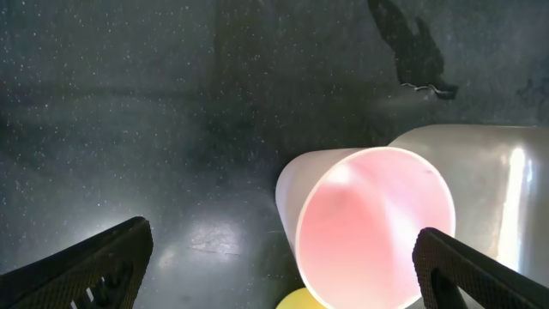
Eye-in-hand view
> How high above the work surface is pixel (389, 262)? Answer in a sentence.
Its height is 6.7 cm.
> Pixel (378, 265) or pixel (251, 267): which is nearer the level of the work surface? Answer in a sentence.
Pixel (251, 267) is lower.
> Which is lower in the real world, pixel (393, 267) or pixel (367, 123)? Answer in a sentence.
It's pixel (367, 123).
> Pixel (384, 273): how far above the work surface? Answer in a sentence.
Its height is 7.0 cm.
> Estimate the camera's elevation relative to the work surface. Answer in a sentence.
The camera is at 18.8 cm.
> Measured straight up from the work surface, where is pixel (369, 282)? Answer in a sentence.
It's 7.0 cm up.
